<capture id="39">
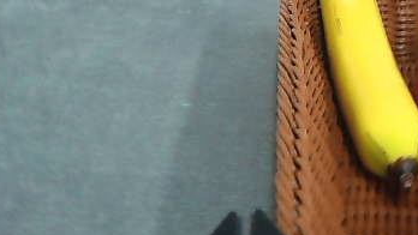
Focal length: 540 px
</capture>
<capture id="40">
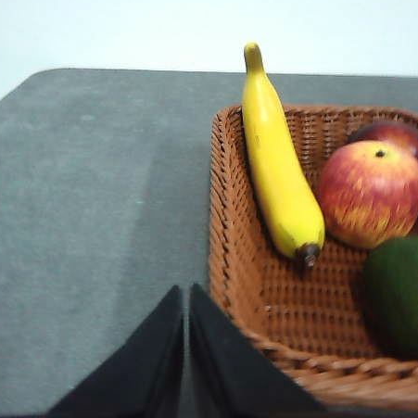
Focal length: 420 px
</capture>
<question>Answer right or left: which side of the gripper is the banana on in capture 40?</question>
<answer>right</answer>
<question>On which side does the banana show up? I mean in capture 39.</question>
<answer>right</answer>
